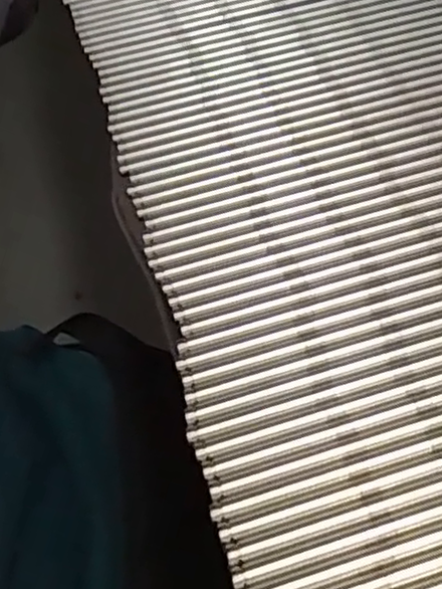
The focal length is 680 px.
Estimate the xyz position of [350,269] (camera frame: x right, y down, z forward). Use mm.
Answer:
(61, -12, 323)

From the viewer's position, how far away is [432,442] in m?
0.282

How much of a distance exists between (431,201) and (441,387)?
9.7cm

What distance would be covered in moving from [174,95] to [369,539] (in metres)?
0.261

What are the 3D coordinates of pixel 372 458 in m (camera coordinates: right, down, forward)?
(0.060, 0.064, 0.281)

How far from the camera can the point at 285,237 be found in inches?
13.12

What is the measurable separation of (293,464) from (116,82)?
24.7 centimetres

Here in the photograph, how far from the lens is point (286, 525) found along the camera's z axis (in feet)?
0.898

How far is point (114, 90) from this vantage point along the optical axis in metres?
0.402

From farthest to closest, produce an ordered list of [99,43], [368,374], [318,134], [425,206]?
[99,43] → [318,134] → [425,206] → [368,374]

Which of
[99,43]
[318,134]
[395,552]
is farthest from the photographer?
[99,43]

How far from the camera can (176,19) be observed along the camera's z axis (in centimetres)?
43.6

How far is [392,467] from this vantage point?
10.95 inches

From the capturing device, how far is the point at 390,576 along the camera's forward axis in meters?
0.260

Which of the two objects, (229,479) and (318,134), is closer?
(229,479)

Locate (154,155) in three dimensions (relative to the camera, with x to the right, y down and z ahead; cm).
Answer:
(-3.7, -7.7, 37.1)

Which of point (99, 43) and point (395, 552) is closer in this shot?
point (395, 552)

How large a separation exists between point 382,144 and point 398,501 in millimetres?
183

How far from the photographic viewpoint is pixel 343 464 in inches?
11.08

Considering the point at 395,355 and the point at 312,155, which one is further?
the point at 312,155

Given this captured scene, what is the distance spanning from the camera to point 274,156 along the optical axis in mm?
364

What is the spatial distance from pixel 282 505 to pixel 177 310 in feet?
0.318

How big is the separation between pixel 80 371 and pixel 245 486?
22.8 centimetres
